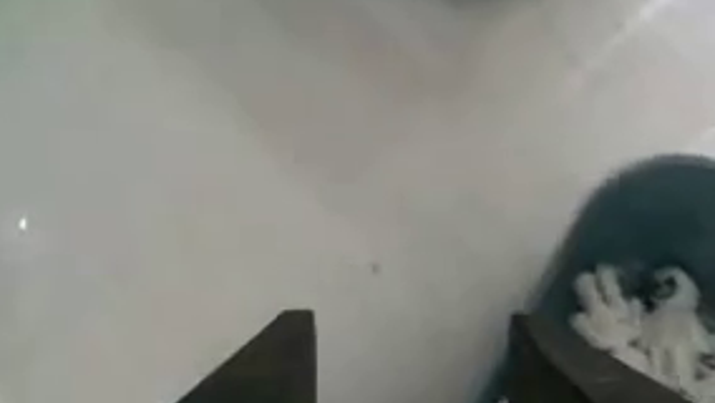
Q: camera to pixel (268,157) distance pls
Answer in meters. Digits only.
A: 0.260
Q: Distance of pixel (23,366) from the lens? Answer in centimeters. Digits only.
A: 24.0
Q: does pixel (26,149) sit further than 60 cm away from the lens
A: no
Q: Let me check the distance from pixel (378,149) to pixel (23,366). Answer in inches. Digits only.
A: 4.9
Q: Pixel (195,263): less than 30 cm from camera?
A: yes
